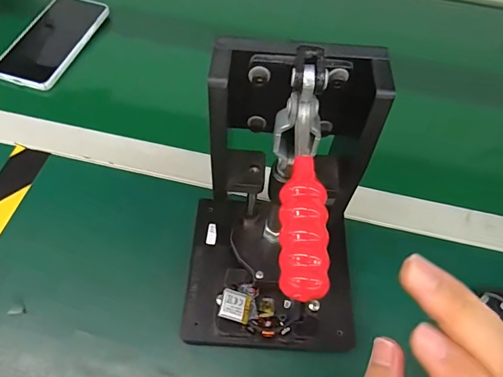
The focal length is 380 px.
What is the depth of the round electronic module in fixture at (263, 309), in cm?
30.0
